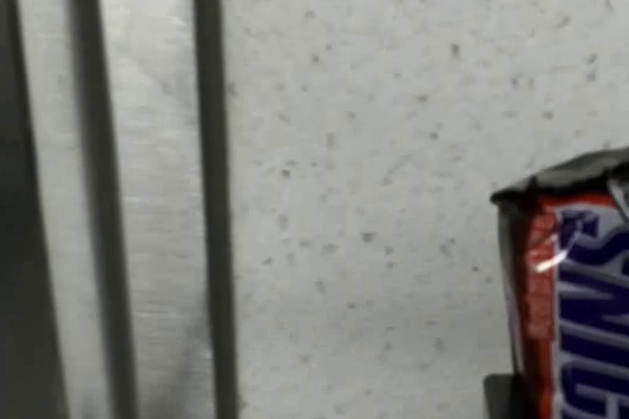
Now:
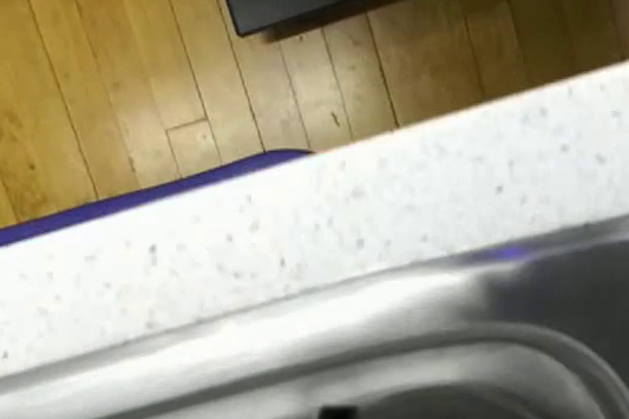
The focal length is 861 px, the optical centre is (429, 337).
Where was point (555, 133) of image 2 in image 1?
out of view
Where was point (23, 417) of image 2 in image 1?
out of view
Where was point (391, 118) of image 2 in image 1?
out of view
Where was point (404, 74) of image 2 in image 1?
out of view
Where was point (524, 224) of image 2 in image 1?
out of view
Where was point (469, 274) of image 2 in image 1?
out of view
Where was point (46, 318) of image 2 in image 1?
out of view
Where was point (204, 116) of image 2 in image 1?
out of view
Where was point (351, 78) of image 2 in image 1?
out of view
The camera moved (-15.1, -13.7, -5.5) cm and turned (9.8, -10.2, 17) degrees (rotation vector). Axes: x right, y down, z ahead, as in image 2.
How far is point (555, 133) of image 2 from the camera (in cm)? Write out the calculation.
Match in image 1: out of view, so can't triangulate
Depth by eye ≈ 25.3 cm
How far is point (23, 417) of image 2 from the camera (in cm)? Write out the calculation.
Match in image 1: out of view, so can't triangulate
Depth by eye ≈ 28.0 cm
